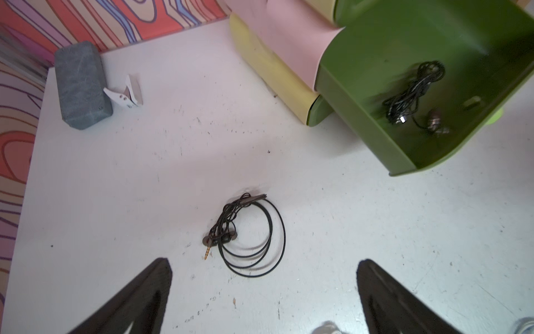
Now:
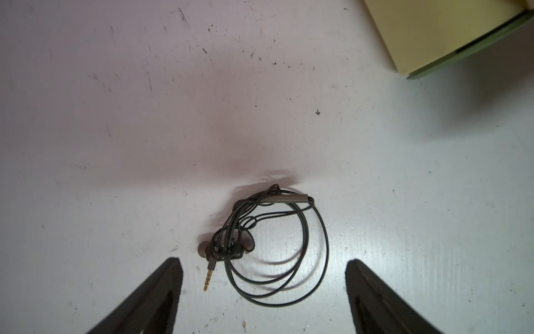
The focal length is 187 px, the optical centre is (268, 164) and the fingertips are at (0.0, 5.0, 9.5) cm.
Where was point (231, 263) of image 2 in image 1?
[222, 245]
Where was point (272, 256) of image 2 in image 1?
[250, 243]
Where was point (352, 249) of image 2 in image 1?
[303, 231]
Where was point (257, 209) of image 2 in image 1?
[238, 209]
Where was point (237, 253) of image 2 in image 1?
[226, 238]
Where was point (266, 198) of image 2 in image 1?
[241, 201]
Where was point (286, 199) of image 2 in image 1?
[253, 199]
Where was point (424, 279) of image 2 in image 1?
[362, 250]
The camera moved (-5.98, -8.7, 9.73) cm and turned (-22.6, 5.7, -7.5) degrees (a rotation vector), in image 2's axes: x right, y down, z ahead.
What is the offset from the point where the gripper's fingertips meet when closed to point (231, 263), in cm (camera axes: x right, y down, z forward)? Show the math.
Same point in image 1: (222, 245)
Lens distortion: small
Without the rotation = (222, 245) rotated by (22.6, -5.7, 7.5) degrees = (201, 161)
Disparity in y = 161 − 263 = -102 px
Pixels from centre = 161 − 164 = -3 px
Depth = (focal length × move down − pixels from centre × move ahead) / disparity = (187 × (-8.7) − (-3) × 9.73) / (-102) = (-1626.9 − (-29.19)) / (-102) = -1597.71 / (-102) = 15.7 cm
Right of the camera ≈ -3.1 cm
Down from the camera ≈ 7.9 cm
Offset = (right, down, depth) − fingertips = (-3.1, 7.9, 15.7) − (0.0, 5.0, 9.5) = (-3.1, 2.9, 6.2) cm
Between the fingers? no
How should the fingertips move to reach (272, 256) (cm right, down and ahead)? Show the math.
Same point in image 1: (250, 243)
Lens distortion: small
Without the rotation = (250, 243) rotated by (22.6, -5.7, 7.5) degrees = (228, 162)
Disparity in y = 162 − 256 = -94 px
Pixels from centre = 162 − 164 = -2 px
Depth = (focal length × move down − pixels from centre × move ahead) / disparity = (187 × (-8.7) − (-2) × 9.73) / (-94) = (-1626.9 − (-19.46)) / (-94) = -1607.44 / (-94) = 17.1 cm
Right of the camera ≈ 0.4 cm
Down from the camera ≈ 7.9 cm
Offset = (right, down, depth) − fingertips = (0.4, 7.9, 17.1) − (0.0, 5.0, 9.5) = (0.4, 2.9, 7.6) cm
Between the fingers? no
